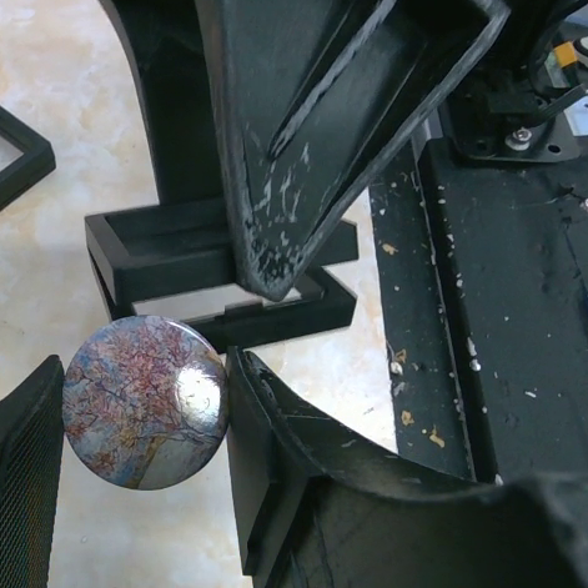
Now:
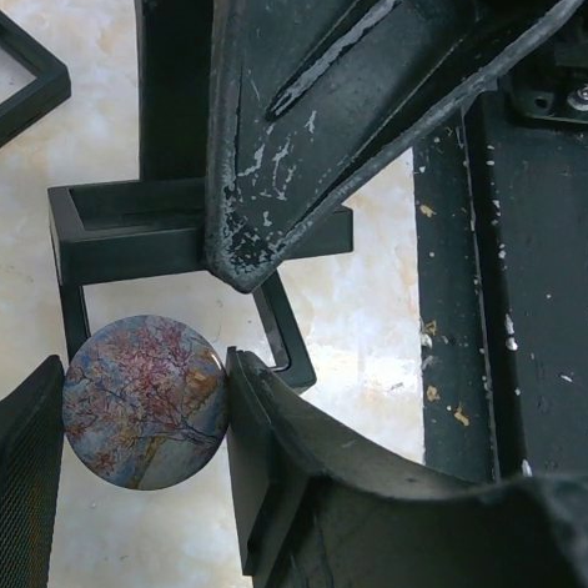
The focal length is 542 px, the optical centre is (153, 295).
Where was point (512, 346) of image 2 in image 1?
[476, 367]
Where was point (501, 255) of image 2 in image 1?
[458, 284]
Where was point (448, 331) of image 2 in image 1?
[418, 358]
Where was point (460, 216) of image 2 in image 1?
[420, 252]
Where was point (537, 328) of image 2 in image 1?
[498, 349]
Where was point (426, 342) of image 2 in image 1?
[396, 370]
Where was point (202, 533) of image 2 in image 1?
[189, 562]
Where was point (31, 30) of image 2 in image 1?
[20, 114]
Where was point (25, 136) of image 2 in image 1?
[15, 205]
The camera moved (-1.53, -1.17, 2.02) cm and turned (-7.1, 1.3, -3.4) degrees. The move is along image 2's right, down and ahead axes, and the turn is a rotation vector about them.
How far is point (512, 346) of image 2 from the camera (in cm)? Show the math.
Same point in image 1: (476, 367)
Lens distortion: small
With the camera's turn undone = (476, 367) rotated by (7.1, -1.3, 3.4) degrees = (453, 317)
Disparity in x = 453 - 512 = -59 px
Pixels from centre = 453 - 153 = 300 px
Depth = (focal length * move right - pixels from centre * move ahead) / disparity = (542 * (-1.53) - 300 * 2.02) / (-59) = (-829.26 - 606) / (-59) = -1435.26 / (-59) = 24.3 cm
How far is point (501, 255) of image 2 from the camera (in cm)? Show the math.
Same point in image 1: (458, 284)
Lens distortion: small
With the camera's turn undone = (458, 284) rotated by (7.1, -1.3, 3.4) degrees = (446, 235)
Disparity in x = 446 - 501 = -55 px
Pixels from centre = 446 - 153 = 293 px
Depth = (focal length * move right - pixels from centre * move ahead) / disparity = (542 * (-1.53) - 293 * 2.02) / (-55) = (-829.26 - 591.86) / (-55) = -1421.12 / (-55) = 25.8 cm
